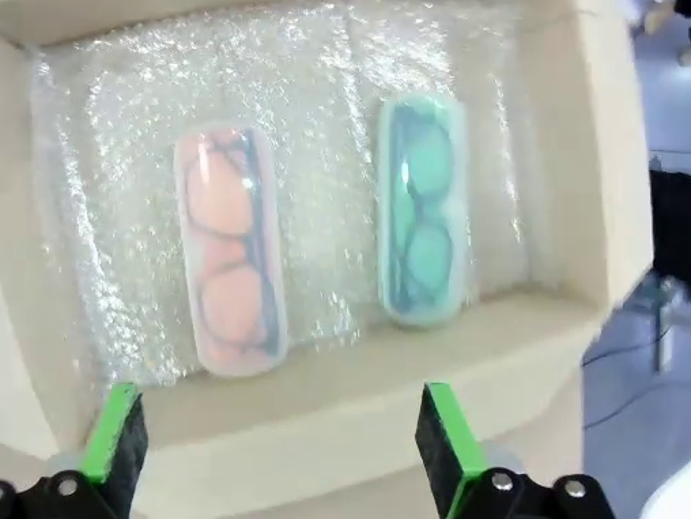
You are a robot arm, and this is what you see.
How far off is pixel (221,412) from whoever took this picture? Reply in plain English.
0.267 metres, roughly.
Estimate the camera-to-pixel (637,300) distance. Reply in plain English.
Maybe 1.567 metres.
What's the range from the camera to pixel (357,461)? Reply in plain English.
Somewhere near 0.311 metres.
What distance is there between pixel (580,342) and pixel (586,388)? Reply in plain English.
I'd say 1.473 metres.
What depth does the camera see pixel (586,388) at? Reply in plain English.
I'd estimate 1.550 metres.
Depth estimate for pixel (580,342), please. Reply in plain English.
I'd estimate 0.308 metres.
